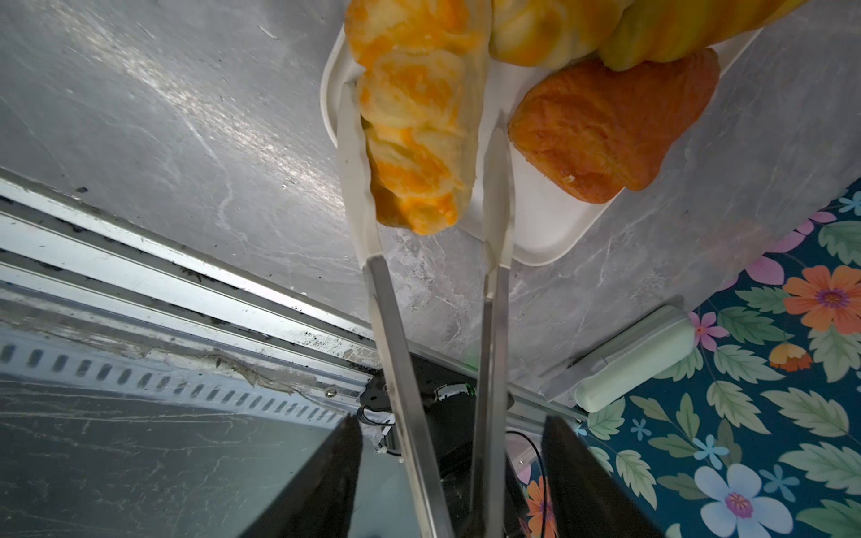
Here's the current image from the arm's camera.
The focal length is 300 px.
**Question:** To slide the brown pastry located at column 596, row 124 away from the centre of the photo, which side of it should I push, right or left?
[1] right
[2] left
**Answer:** 2

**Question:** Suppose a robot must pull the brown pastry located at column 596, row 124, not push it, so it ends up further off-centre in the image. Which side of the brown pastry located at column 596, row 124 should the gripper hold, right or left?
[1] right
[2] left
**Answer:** 1

